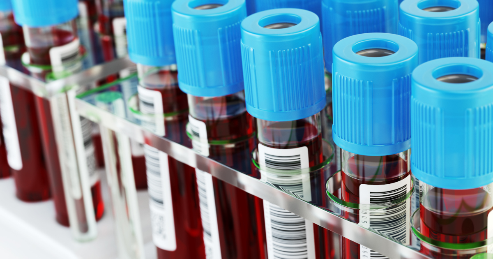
Q1. Let me know the depth of the barcode at pixel [160, 199].
a: 9.4 inches
b: 13.3 inches
A1. a: 9.4 inches

Q2. Is the spot at [44, 88] farther from the camera than the spot at [453, 147], or is it the other way around?
a: the spot at [453, 147]
b: the spot at [44, 88]
A2. b: the spot at [44, 88]

Q3. Distance between the blue cap at pixel [372, 93] and the barcode at pixel [160, 199] please
a: 3.2 inches
b: 2.3 inches
A3. a: 3.2 inches

Q4. Along the viewing direction, how far away is the spot at [445, 167]?
a: 11.3 inches
b: 18.5 inches
c: 6.8 inches
d: 30.4 inches
A4. c: 6.8 inches

Q5. how far away is the blue cap at pixel [372, 93] from the camera in this shot
a: 7.1 inches
b: 3.2 inches
A5. a: 7.1 inches

Q6. Where along the depth axis is the spot at [406, 71], counting from the camera?
a: 7.0 inches
b: 13.5 inches
A6. a: 7.0 inches

